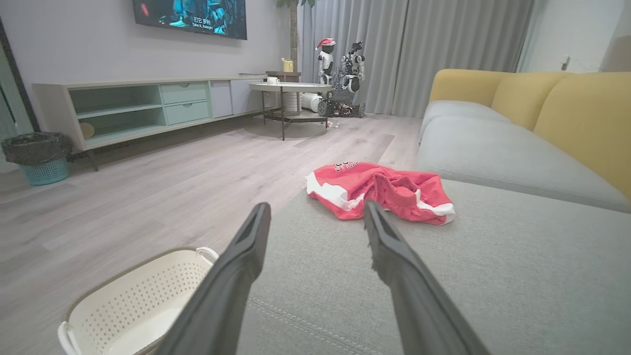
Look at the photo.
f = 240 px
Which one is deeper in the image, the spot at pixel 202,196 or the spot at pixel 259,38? the spot at pixel 259,38
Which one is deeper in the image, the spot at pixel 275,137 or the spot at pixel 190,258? the spot at pixel 275,137
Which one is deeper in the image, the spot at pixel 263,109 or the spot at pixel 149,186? the spot at pixel 263,109
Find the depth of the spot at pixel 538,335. roughly 0.23 m
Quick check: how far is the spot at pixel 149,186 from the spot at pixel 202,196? roughly 0.34 m
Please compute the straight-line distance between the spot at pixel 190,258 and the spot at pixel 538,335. roughly 0.72 m
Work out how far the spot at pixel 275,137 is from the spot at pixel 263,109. roughly 0.65 m
